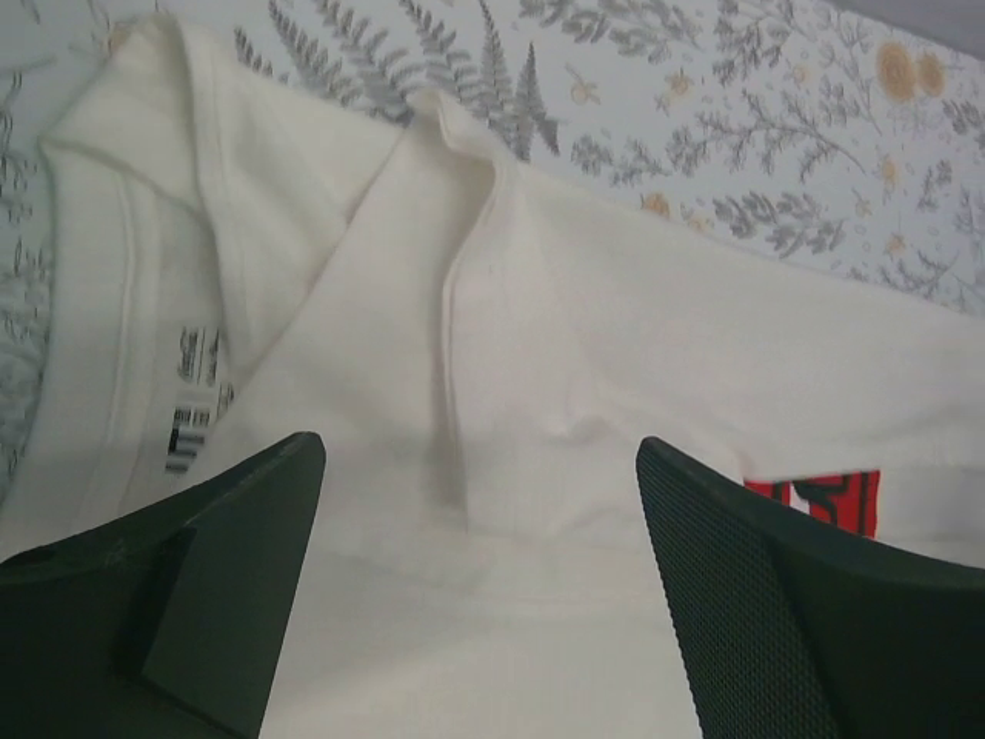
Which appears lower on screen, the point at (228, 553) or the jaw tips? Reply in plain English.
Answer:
The point at (228, 553) is lower in the photo.
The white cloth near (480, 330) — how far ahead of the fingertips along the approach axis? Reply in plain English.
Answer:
9.2 centimeters from the fingertips.
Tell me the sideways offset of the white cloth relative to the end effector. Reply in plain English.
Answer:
Roughly 0.1 centimeters to the right.
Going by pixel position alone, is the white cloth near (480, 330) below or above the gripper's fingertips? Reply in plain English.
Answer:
The white cloth near (480, 330) appears above the gripper's fingertips in the image.
